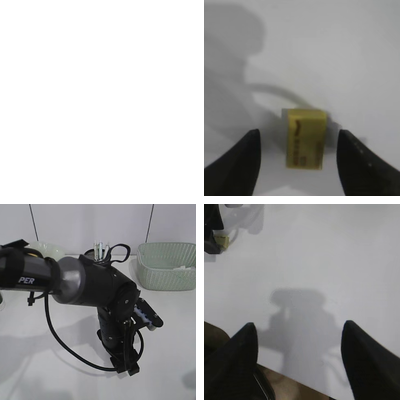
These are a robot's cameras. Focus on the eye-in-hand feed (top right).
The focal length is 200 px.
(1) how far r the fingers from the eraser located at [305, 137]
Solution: 0.014 m
